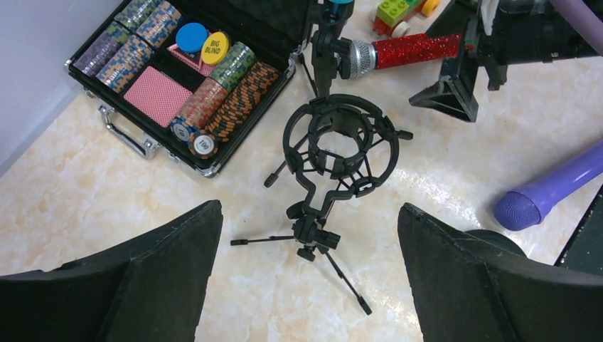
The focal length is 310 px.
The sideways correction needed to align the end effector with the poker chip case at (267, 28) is 6 centimetres to the left.
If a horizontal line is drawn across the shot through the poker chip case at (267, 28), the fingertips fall below it.
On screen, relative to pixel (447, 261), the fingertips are higher.
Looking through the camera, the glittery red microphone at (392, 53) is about 42 centimetres away.
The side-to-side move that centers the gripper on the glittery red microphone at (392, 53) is 12 centimetres to the right.
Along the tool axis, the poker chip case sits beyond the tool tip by 36 centimetres.
